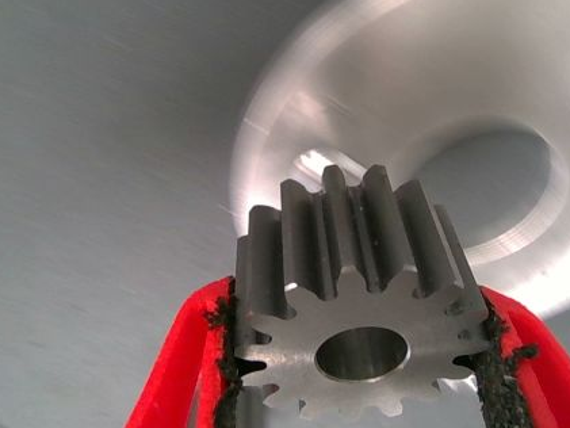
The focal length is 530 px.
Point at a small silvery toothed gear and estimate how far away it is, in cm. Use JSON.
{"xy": [363, 305], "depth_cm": 7.6}
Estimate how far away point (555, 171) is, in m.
0.152
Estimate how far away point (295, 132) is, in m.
0.134
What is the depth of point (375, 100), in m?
0.131
